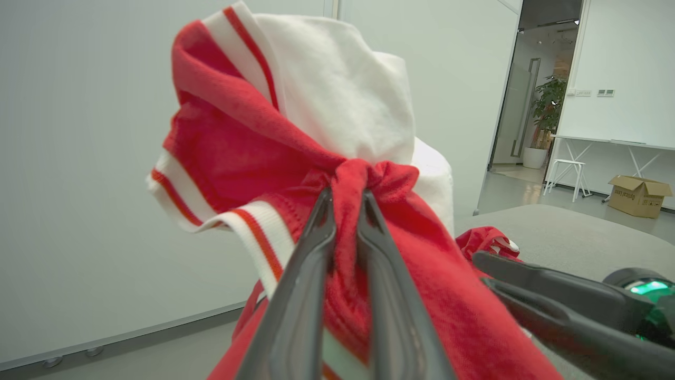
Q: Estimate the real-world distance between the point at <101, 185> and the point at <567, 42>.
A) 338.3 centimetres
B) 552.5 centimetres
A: B)
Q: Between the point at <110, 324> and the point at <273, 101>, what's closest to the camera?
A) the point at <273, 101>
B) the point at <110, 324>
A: A)
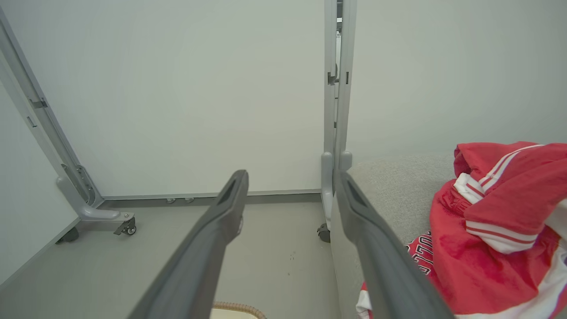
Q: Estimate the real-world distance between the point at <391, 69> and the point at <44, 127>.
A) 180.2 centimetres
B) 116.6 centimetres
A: B)
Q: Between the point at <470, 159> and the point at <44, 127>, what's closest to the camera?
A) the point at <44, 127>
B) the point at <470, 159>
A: B)
